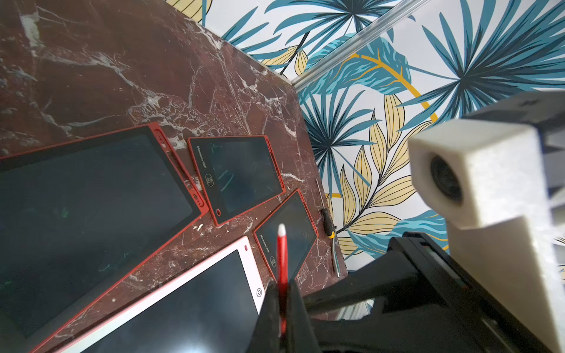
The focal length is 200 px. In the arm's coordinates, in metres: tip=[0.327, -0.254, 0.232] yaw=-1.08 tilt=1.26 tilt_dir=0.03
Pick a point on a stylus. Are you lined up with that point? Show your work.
Stylus: at (285, 277)
Where the gripper would land, going straight down: (117, 298)
Offset right in the picture ≈ -0.012 m (as if seen from straight overhead; perspective puts the point's pixel right of the landing spot)
Offset up in the picture ≈ 0.003 m
Picture right, in the arm's axes = (cos(yaw), sin(yaw)) = (cos(-1.08), sin(-1.08)) = (0.471, -0.882)
Picture up, in the arm's axes = (-sin(yaw), cos(yaw)) = (0.882, 0.471)
Move = offset right · picture right + offset up · picture up = -0.012 · (0.471, -0.882) + 0.003 · (0.882, 0.471) = (-0.003, 0.012) m
Target = tip + move = (0.327, -0.254) + (-0.003, 0.012) = (0.324, -0.242) m
Distance to move = √((-0.003)² + 0.012²) = 0.012 m
Lined up (within 0.02 m)? 0.012 < 0.02, so yes
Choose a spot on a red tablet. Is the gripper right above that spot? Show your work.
Red tablet: at (101, 197)
Where the gripper would land, going straight down: (117, 298)
Offset right in the picture ≈ -0.049 m
Offset up in the picture ≈ 0.087 m
Picture right, in the arm's axes = (cos(yaw), sin(yaw)) = (cos(-1.08), sin(-1.08)) = (0.471, -0.882)
Picture up, in the arm's axes = (-sin(yaw), cos(yaw)) = (0.882, 0.471)
Move = offset right · picture right + offset up · picture up = -0.049 · (0.471, -0.882) + 0.087 · (0.882, 0.471) = (0.054, 0.084) m
Target = tip + move = (0.327, -0.254) + (0.054, 0.084) = (0.381, -0.170) m
Distance to move = √(0.054² + 0.084²) = 0.100 m
Lined up (within 0.02 m)? 0.100 ≥ 0.02, so no
